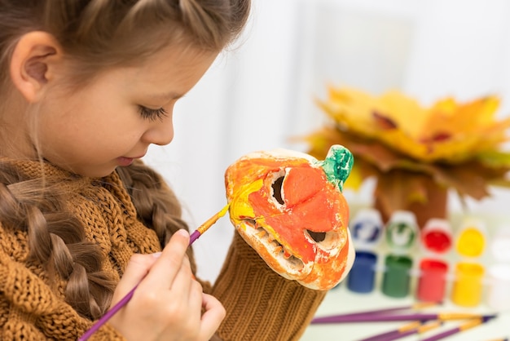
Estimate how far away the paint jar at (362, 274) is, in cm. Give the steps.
Opposite edges: (364, 250), (359, 293)
Actual size across the view ≈ 5.0 cm
Size in the image = sqrt((364 - 359)^2 + (293 - 250)^2) = 43 px
Focal length ≈ 1060 px
Depth = focal length * actual size / size in the image = 1060 * 5.0 / 43 = 123.3 cm
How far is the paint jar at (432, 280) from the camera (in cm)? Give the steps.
Opposite edges: (434, 259), (429, 301)
Actual size across the view ≈ 5.0 cm
Size in the image = sqrt((434 - 429)^2 + (301 - 259)^2) = 42 px
Depth = focal length * actual size / size in the image = 1060 * 5.0 / 42 = 126.2 cm
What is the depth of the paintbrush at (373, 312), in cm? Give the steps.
Opposite edges: (311, 322), (436, 304)
Actual size across the view ≈ 14.4 cm
Size in the image = sqrt((436 - 311)^2 + (322 - 304)^2) = 126 px
Depth = focal length * actual size / size in the image = 1060 * 14.4 / 126 = 121.1 cm
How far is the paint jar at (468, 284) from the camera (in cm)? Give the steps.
Opposite edges: (470, 262), (464, 306)
Actual size across the view ≈ 5.2 cm
Size in the image = sqrt((470 - 464)^2 + (306 - 262)^2) = 44 px
Depth = focal length * actual size / size in the image = 1060 * 5.2 / 44 = 125.3 cm
